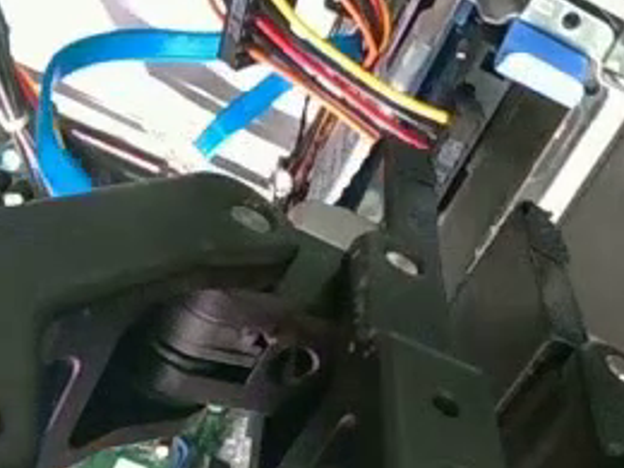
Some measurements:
1. From where the camera sits, does the surface at 514,142 lie nearer than the surface at 382,238? Write 1 for yes and 0 for no.
0
2. What is the distance between the camera and the surface at 514,445? Use m. Leave out the unit.
0.126
3. Which is farther from the spot the photo was taken from, the surface at 531,150 or the surface at 277,385?
surface at 531,150
